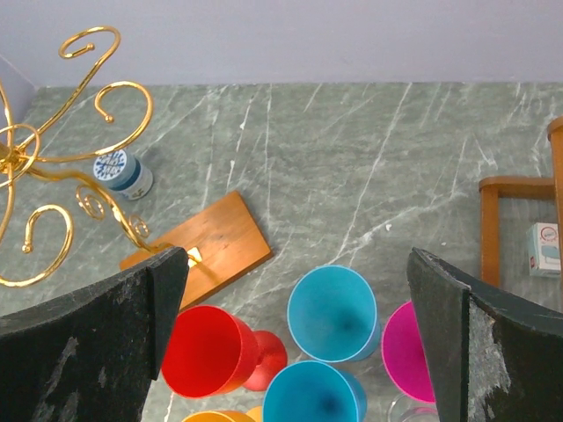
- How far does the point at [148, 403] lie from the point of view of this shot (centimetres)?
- Along the camera's viewing axis, the point at [148, 403] is 52.4 cm out.
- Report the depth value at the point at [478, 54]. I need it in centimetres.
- The camera is separated from the point at [478, 54] by 52.5 cm.
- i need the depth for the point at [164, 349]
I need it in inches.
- From the viewpoint of this photo, the point at [164, 349] is 5.3 in away.
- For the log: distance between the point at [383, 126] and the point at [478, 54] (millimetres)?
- distance from the point at [383, 126] to the point at [478, 54] is roughly 167 mm
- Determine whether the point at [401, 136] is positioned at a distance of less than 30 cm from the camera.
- No.
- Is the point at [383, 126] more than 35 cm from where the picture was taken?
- Yes.
